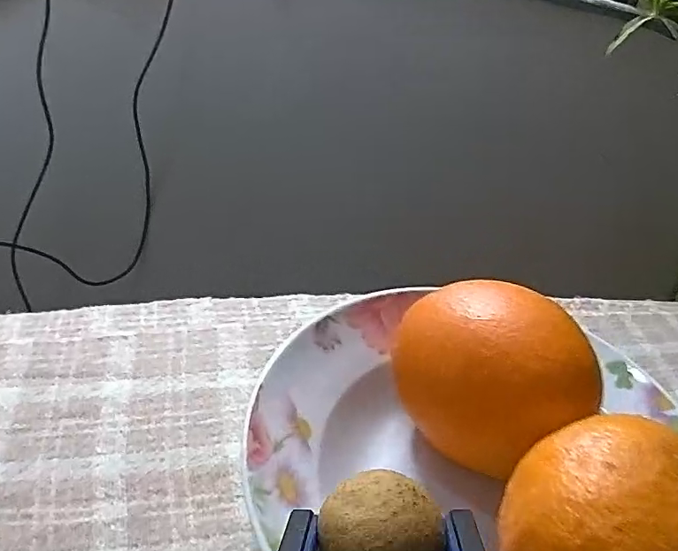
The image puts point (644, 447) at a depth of 11 centimeters.
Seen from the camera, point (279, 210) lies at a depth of 56 centimeters.
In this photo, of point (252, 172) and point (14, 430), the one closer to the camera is point (14, 430).
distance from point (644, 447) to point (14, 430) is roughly 21 centimeters
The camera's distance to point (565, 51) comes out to 52 centimeters.
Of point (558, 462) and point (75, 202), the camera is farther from point (75, 202).
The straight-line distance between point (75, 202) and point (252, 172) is 17 centimeters.
